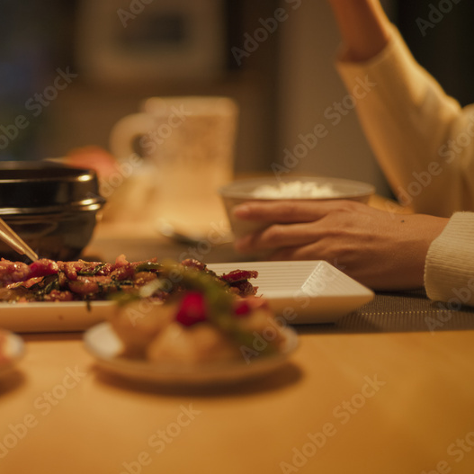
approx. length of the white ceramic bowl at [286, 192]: 11.1 centimeters.
